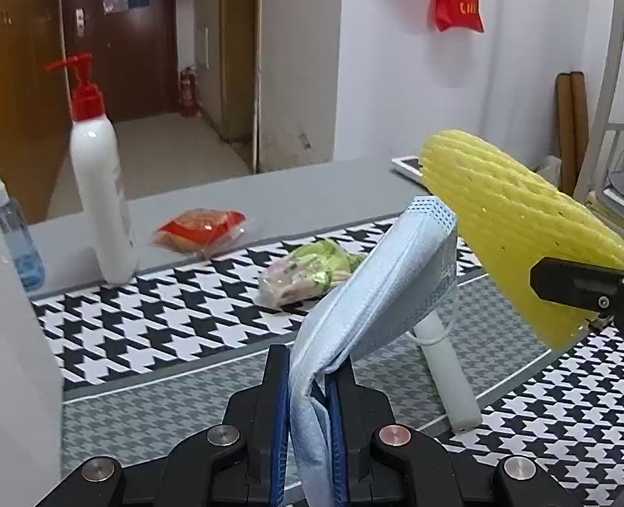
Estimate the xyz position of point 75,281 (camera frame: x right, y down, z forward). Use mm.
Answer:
(-224, 27, 340)

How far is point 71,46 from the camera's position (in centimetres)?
277.7

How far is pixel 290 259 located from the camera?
327 mm

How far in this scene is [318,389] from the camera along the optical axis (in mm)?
100

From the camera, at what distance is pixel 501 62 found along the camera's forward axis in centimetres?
156.5

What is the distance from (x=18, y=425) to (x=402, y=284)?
19.5 cm

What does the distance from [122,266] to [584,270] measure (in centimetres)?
33.9

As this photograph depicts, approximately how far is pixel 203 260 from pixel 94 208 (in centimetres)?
11.8

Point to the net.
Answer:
(515, 246)

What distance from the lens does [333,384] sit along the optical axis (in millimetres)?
99

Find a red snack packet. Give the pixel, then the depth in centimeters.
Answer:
(201, 229), 38.0 centimeters

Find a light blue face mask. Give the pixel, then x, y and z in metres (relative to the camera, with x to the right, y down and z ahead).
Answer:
(383, 280), at (0.021, 0.008, 0.118)

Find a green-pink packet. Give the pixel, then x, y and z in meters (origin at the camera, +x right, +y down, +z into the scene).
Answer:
(303, 270), at (-0.006, 0.014, 0.321)

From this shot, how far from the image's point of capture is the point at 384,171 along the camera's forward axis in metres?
0.564

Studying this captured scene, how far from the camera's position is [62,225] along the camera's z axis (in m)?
0.423

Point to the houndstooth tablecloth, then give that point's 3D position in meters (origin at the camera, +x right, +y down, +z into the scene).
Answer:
(184, 313), at (-0.103, 0.049, 0.316)

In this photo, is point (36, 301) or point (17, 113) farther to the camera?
point (17, 113)

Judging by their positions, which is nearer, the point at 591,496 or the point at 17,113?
the point at 591,496

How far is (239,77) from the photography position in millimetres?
2568

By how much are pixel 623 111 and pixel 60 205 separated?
3218 mm

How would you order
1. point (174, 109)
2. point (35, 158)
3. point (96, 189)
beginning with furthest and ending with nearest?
1. point (174, 109)
2. point (35, 158)
3. point (96, 189)

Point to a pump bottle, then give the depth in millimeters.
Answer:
[99,200], 292 millimeters

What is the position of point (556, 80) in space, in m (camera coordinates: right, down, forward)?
(1.333, -0.934, 1.784)
